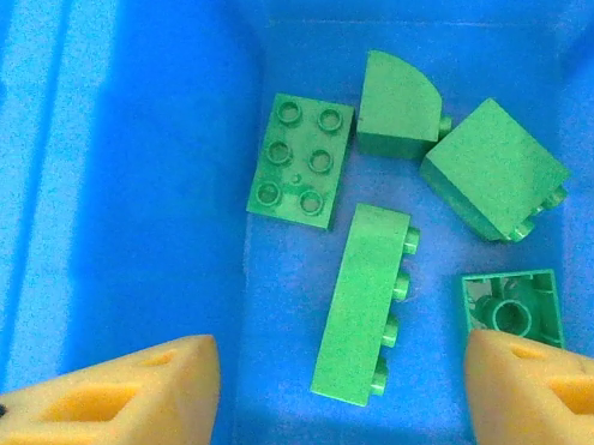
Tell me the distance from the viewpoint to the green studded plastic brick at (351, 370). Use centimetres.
15.0
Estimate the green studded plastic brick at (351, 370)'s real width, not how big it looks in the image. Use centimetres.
1.9
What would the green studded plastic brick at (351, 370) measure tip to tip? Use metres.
0.063
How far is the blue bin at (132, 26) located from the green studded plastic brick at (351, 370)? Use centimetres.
11.7
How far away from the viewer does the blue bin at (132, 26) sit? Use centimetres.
10.0
